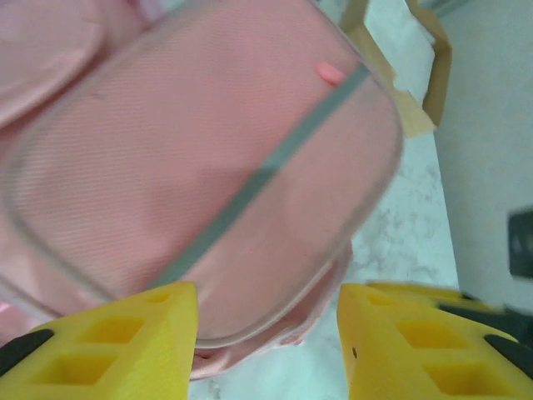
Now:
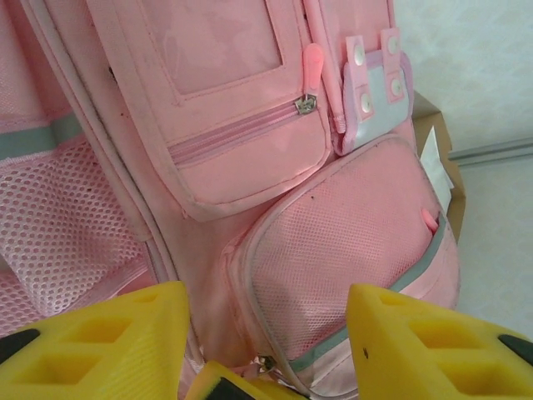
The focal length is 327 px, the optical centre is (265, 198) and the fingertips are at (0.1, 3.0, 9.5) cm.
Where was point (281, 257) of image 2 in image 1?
[59, 181]
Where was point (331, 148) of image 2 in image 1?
[100, 20]
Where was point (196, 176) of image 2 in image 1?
out of view
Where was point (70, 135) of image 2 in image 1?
out of view
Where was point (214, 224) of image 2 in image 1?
out of view
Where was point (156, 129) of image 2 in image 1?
out of view
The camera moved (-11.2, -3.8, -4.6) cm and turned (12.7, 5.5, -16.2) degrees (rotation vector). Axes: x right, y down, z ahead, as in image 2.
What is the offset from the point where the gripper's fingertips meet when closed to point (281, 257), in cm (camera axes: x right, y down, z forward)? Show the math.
Same point in image 1: (59, 181)
Lens distortion: small
With the camera's turn undone = (59, 181) rotated by (-12.7, -5.5, 16.2) degrees = (18, 189)
Parallax in x = 18 − 281 = -263 px
Pixels from centre = 18 − 265 = -247 px
Depth = (focal length × move right − pixels from centre × move ahead) / parallax = (327 × (-11.2) − (-247) × (-4.6)) / (-263) = (-3662.4 − 1136.2) / (-263) = -4798.6 / (-263) = 18.2 cm
Right of the camera = (x − centre x) × depth / focal length = (281 − 265) × 18.2 / 327 = 0.9 cm
Down from the camera = (y − centre y) × depth / focal length = (257 − 198) × 18.2 / 327 = 3.3 cm
Offset = (right, down, depth) − fingertips = (0.9, 3.3, 18.2) − (0.1, 3.0, 9.5) = (0.8, 0.3, 8.7) cm
Would the fingertips close on that exact spot? no
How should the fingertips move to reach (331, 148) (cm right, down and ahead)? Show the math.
Same point in image 1: (100, 20)
Lens distortion: small
With the camera's turn undone = (100, 20) rotated by (-12.7, -5.5, 16.2) degrees = (123, 59)
Parallax in x = 123 − 331 = -208 px
Pixels from centre = 123 − 265 = -142 px
Depth = (focal length × move right − pixels from centre × move ahead) / parallax = (327 × (-11.2) − (-142) × (-4.6)) / (-208) = (-3662.4 − 653.2) / (-208) = -4315.6 / (-208) = 20.7 cm
Right of the camera = (x − centre x) × depth / focal length = (331 − 265) × 20.7 / 327 = 4.2 cm
Down from the camera = (y − centre y) × depth / focal length = (148 − 198) × 20.7 / 327 = -3.2 cm
Offset = (right, down, depth) − fingertips = (4.2, -3.2, 20.7) − (0.1, 3.0, 9.5) = (4.1, -6.2, 11.2) cm
Would the fingertips close on that exact spot? no
